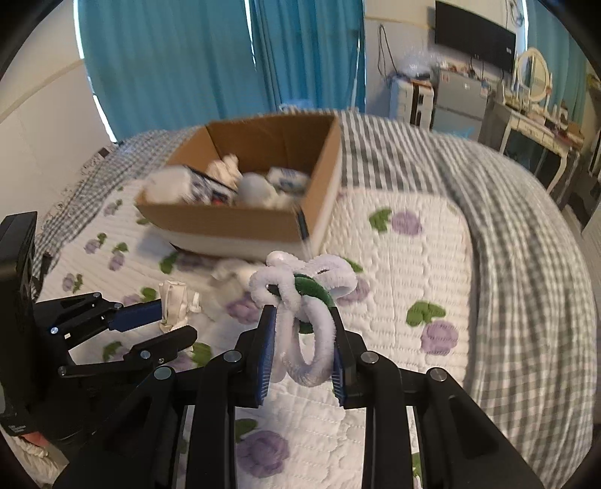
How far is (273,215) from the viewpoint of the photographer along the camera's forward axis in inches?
7.23

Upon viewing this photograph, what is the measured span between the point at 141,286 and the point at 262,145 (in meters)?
0.286

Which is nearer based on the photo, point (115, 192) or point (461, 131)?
point (115, 192)

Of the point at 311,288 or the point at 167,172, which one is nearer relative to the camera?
the point at 311,288

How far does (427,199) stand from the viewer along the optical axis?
0.988ft

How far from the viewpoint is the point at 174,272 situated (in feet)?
0.967

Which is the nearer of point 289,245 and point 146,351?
point 146,351

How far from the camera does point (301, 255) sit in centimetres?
22.7

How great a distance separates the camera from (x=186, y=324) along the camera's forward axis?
0.511 feet

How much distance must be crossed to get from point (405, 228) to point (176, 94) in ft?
4.536

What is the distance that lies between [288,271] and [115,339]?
0.994 ft

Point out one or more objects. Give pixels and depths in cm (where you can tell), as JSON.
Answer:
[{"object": "loop toy", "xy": [304, 301], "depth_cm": 11.2}, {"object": "bed", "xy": [506, 240]}, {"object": "box", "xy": [262, 222], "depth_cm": 19.4}]

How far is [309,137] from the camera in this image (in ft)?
0.996

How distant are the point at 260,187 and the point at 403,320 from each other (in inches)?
8.68

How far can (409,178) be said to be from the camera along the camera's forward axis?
33.7 cm

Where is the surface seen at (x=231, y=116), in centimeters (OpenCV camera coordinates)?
(-51.1, -102.7, 148.4)

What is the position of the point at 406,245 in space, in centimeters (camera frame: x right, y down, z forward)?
(13.3, -0.9, 26.7)

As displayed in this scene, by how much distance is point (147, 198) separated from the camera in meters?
0.233
